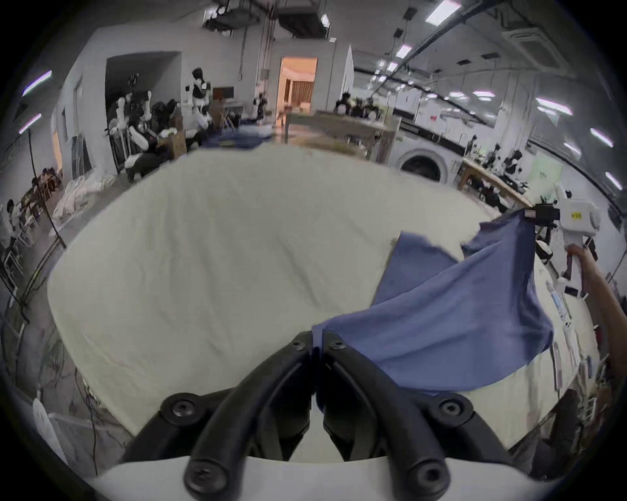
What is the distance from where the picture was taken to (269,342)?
0.668 feet

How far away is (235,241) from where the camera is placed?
31.1 cm

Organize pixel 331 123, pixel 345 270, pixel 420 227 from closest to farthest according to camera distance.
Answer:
pixel 345 270 → pixel 420 227 → pixel 331 123

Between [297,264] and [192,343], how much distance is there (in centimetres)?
19.4

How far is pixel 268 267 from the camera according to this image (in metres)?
0.283

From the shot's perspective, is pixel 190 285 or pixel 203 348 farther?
pixel 190 285

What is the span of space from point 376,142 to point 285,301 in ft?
5.133

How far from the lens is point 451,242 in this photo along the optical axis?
1.374ft

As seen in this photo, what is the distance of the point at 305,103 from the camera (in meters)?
4.714

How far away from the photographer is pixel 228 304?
0.230 meters

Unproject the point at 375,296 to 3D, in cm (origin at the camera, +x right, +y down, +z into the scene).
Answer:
(9.5, 7.0, 27.1)

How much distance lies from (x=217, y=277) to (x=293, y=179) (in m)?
0.377

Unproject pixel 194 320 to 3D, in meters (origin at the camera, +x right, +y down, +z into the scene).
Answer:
(-0.158, 0.092, 0.202)

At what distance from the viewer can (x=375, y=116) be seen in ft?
6.767

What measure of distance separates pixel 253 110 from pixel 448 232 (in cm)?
365.7

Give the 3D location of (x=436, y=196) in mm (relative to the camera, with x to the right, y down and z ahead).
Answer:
(528, -237, 667)

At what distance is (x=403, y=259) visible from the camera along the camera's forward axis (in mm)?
330

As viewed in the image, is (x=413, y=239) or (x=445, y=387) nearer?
(x=445, y=387)

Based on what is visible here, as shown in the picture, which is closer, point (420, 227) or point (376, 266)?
point (376, 266)

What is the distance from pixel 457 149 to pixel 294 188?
1.359m

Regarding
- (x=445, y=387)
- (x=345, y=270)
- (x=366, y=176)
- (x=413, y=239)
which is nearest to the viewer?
(x=445, y=387)

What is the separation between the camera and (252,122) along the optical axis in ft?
9.740

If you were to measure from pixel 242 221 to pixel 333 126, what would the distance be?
1264mm
